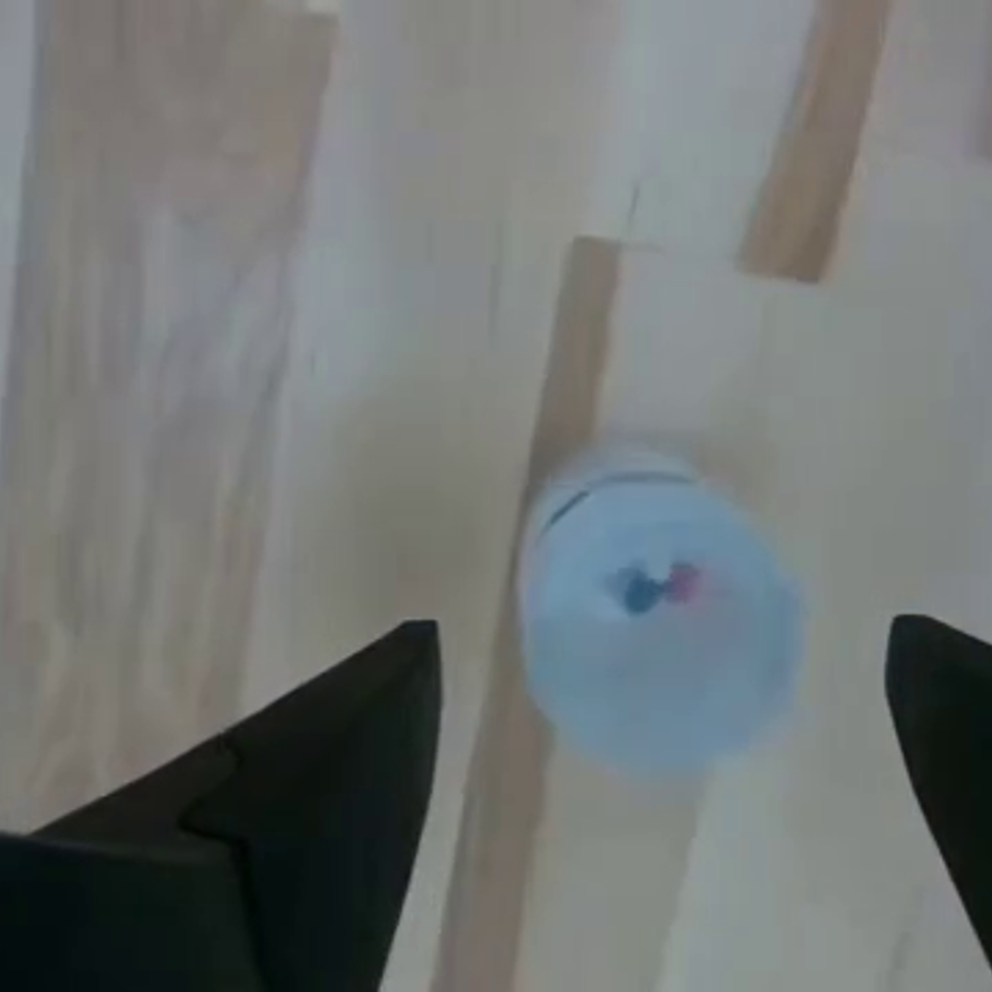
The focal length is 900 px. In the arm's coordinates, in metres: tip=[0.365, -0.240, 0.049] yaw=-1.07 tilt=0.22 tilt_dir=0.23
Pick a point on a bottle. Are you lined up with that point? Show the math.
Bottle: at (657, 613)
Spot straight below the gripper: (664, 661)
Error right in the picture ≈ -0.003 m
Error up in the picture ≈ 0.010 m
Picture right, in the arm's axes = (cos(yaw), sin(yaw)) = (cos(-1.07), sin(-1.07)) = (0.480, -0.877)
Picture up, in the arm's axes = (-sin(yaw), cos(yaw)) = (0.877, 0.480)
Move = error right · picture right + error up · picture up = -0.003 · (0.480, -0.877) + 0.010 · (0.877, 0.480) = (0.007, 0.007) m
New position = tip + move = (0.365, -0.240) + (0.007, 0.007) = (0.372, -0.233) m
Length of the move = √(0.007² + 0.007²) = 0.010 m
Lined up (within 0.02 m)? 0.010 < 0.02, so yes
